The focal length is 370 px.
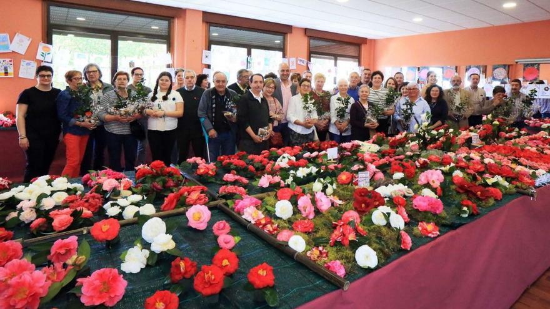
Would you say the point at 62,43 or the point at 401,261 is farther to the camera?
the point at 62,43

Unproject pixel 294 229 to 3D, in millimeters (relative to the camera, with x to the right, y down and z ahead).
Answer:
(75, 285, 1420)

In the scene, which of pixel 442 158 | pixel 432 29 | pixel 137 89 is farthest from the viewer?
pixel 432 29

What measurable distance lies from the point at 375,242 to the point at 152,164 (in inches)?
49.4

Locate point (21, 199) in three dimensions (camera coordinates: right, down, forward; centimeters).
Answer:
(-111, 20, 164)

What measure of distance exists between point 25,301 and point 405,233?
118 cm

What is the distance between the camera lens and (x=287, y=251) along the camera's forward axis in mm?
1256

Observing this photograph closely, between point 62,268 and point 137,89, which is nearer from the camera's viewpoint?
point 62,268

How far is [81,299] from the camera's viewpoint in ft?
2.92

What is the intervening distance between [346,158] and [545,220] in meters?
1.29

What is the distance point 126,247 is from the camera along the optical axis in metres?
1.28

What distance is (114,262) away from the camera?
1.17 meters

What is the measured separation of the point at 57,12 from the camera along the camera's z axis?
5.65m

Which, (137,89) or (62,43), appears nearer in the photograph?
(137,89)

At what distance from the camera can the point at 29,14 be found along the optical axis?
537cm

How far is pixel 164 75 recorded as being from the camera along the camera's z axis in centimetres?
364

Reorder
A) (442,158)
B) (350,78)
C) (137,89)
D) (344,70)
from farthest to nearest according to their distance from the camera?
(344,70)
(350,78)
(137,89)
(442,158)

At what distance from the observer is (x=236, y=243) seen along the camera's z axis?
1.32 metres

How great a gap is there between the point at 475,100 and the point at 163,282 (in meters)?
5.44

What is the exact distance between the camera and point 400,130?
428 centimetres

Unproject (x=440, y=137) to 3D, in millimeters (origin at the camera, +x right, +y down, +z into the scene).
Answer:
(1421, -145, 3215)

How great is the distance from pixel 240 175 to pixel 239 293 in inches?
50.9

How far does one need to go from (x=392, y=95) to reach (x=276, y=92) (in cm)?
130
